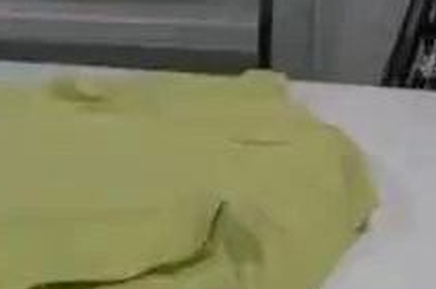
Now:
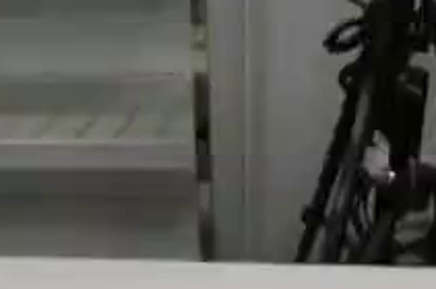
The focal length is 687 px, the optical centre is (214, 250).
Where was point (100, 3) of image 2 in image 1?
out of view
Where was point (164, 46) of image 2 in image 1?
out of view
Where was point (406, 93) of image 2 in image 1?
out of view
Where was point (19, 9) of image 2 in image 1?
out of view
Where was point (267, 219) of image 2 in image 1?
hidden
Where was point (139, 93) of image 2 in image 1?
out of view
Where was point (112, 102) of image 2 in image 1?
out of view
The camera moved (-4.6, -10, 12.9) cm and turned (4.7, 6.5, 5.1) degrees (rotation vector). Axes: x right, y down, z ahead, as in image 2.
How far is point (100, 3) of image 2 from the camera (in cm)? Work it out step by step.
Same point in image 1: out of view, so can't triangulate
Depth ≈ 116.4 cm
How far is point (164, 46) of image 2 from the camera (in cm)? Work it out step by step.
Same point in image 1: out of view, so can't triangulate
Depth ≈ 118.0 cm
